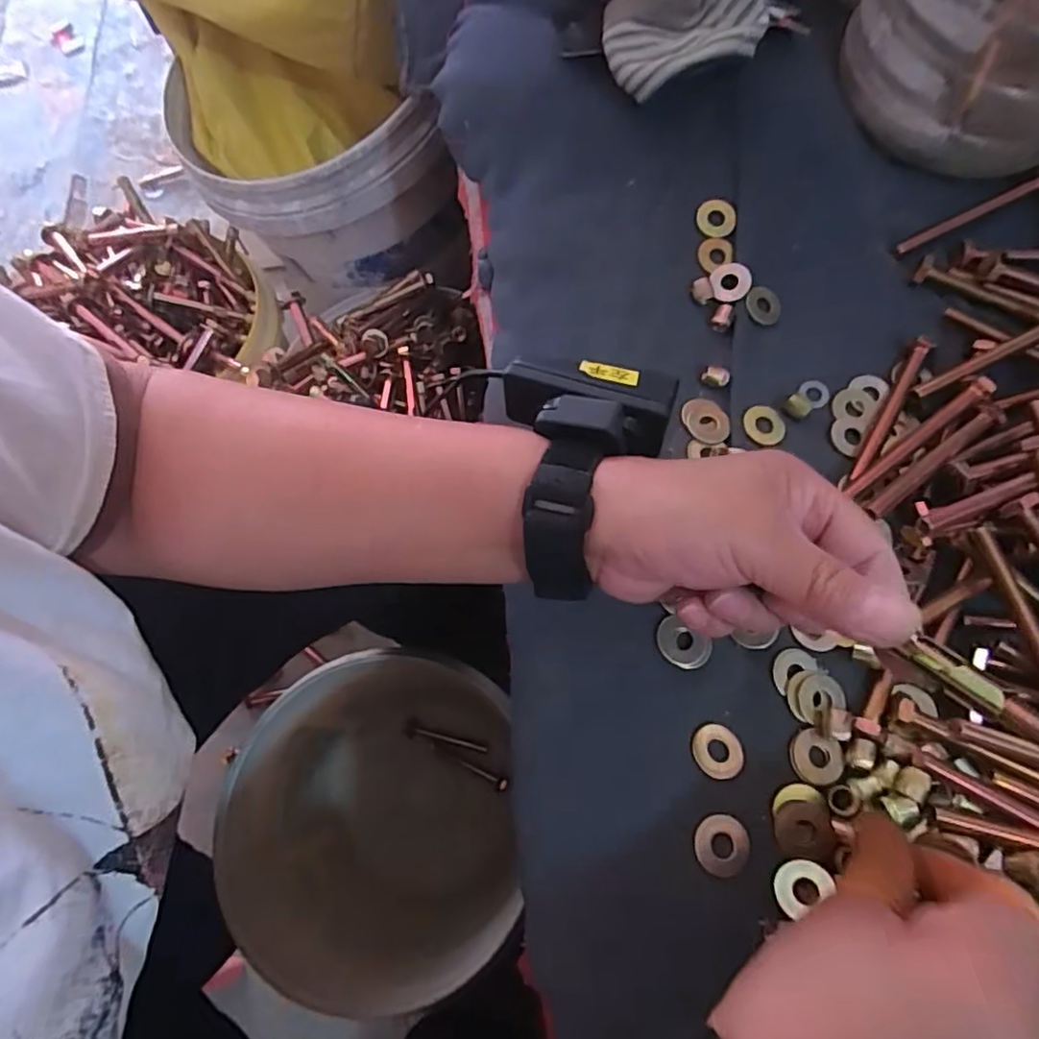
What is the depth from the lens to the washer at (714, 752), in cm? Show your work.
Opposite edges: (717, 723), (717, 780)
Actual size parallel to the image plane ~ 2.7 cm
Size in pixels = 780 - 723 = 57 px
Focal length ~ 630 px
Distance = focal length * actual size / size in pixels = 630 * 2.7 / 57 = 29.8 cm
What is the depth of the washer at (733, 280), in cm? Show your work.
Opposite edges: (709, 282), (752, 282)
Actual size parallel to the image plane ~ 2.6 cm
Size in pixels = 752 - 709 = 43 px
Distance = focal length * actual size / size in pixels = 630 * 2.6 / 43 = 38.1 cm
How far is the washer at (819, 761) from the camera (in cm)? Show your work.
Opposite edges: (816, 729), (816, 787)
Actual size parallel to the image plane ~ 2.7 cm
Size in pixels = 787 - 729 = 58 px
Distance = focal length * actual size / size in pixels = 630 * 2.7 / 58 = 29.3 cm
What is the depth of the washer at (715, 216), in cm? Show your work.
Opposite edges: (695, 218), (736, 218)
Actual size parallel to the image plane ~ 2.6 cm
Size in pixels = 736 - 695 = 41 px
Distance = focal length * actual size / size in pixels = 630 * 2.6 / 41 = 40.0 cm
